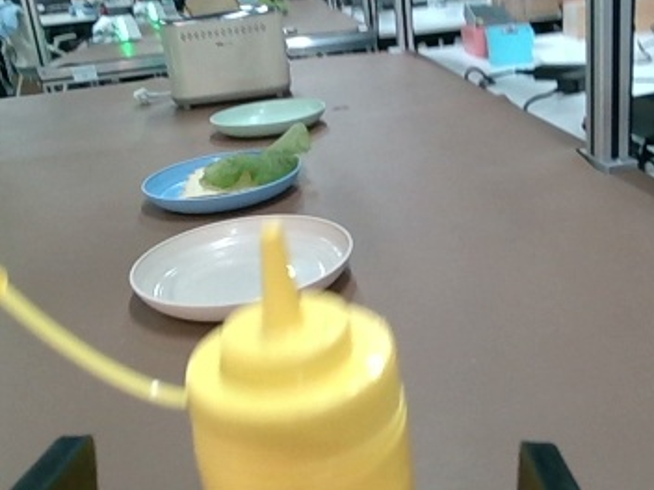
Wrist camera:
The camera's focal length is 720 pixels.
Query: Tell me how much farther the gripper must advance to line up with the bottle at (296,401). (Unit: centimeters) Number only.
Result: 1.6
